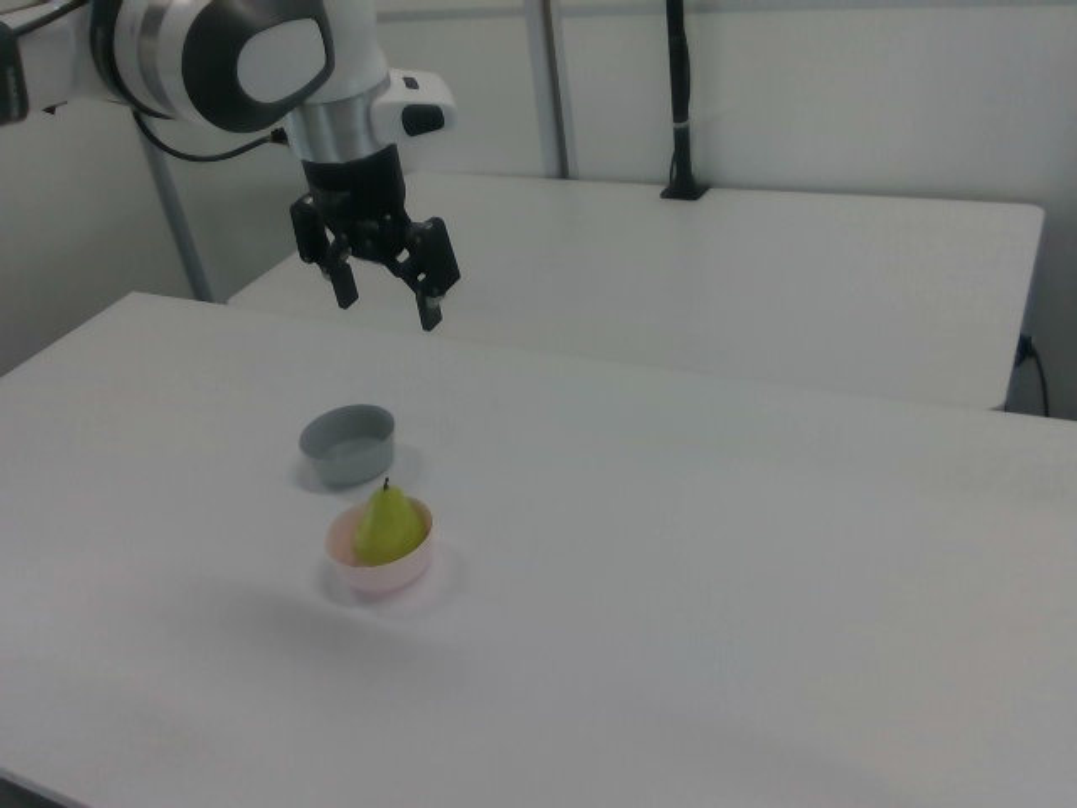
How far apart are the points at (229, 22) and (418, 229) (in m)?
0.224
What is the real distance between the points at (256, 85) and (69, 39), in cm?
13.7
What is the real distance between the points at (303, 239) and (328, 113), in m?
0.167
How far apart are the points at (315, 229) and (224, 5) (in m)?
0.266
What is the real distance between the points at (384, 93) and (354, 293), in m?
0.220
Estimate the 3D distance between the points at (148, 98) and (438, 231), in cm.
23.7
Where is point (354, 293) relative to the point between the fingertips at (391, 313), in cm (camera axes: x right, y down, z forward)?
-3.6, -2.0, 1.8
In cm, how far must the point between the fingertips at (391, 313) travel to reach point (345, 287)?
4.9
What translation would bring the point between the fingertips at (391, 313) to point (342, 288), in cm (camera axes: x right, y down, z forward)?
-4.4, -2.3, 0.2
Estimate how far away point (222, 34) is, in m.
0.633
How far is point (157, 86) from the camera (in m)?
0.661
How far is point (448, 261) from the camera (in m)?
0.840
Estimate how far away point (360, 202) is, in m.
0.796
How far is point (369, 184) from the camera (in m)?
0.789
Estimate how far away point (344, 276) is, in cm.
90.9
